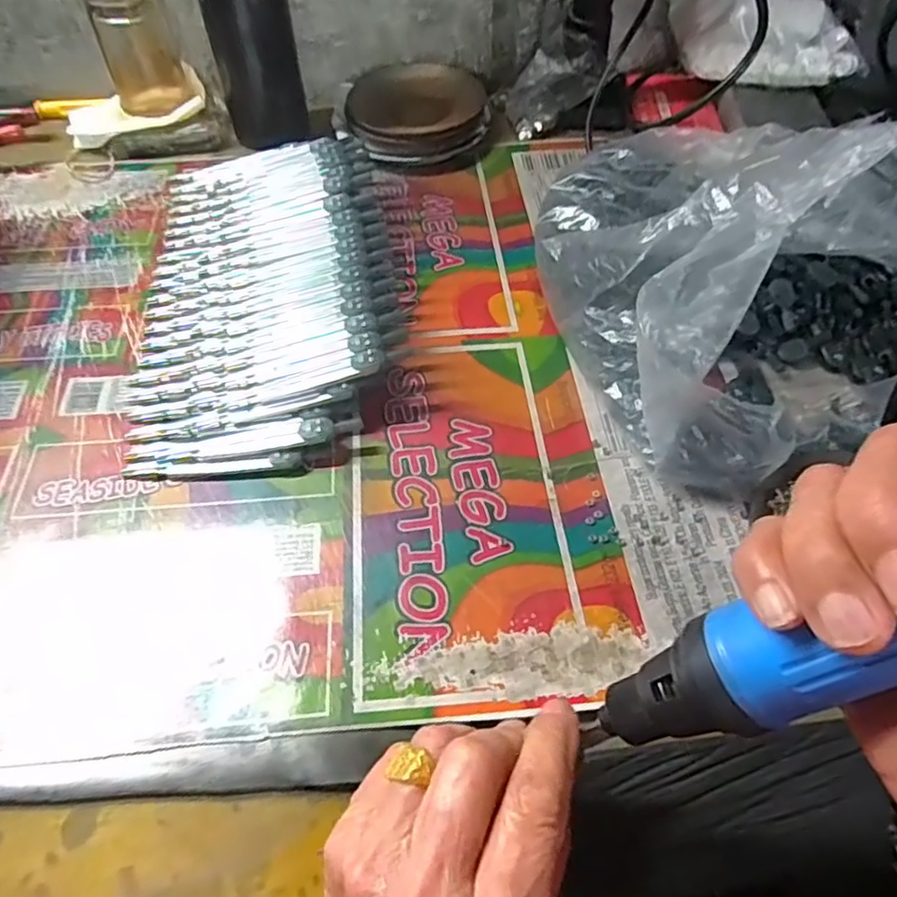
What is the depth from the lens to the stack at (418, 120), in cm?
54.1
